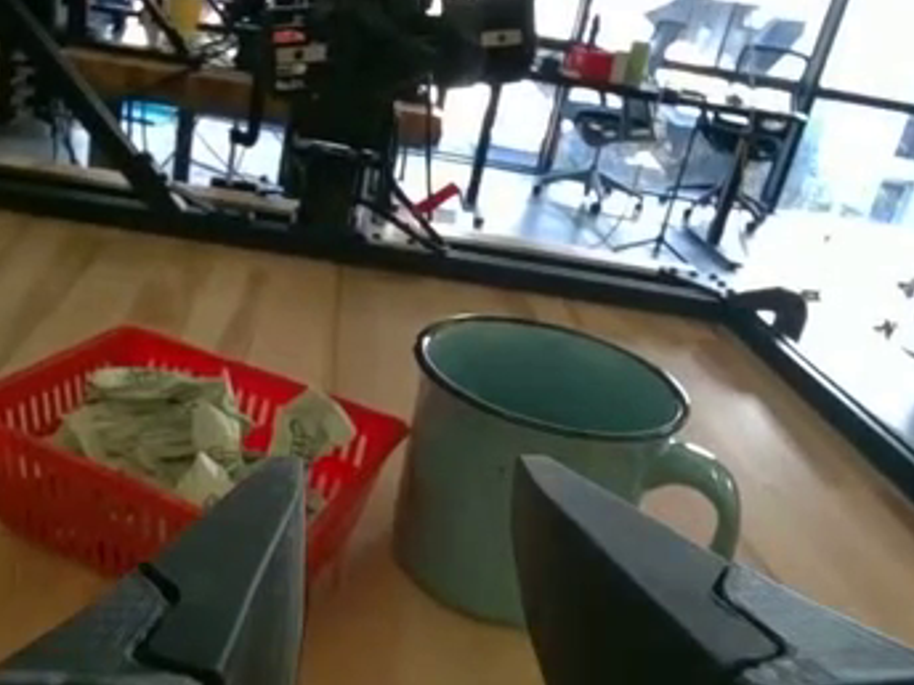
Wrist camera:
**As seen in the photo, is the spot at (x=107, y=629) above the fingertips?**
no

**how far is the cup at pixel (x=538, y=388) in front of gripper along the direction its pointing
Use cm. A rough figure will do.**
27

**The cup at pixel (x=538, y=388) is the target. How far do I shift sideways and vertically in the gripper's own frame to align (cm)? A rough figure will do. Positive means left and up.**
(-8, -10)

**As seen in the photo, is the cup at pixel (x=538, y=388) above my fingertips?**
yes

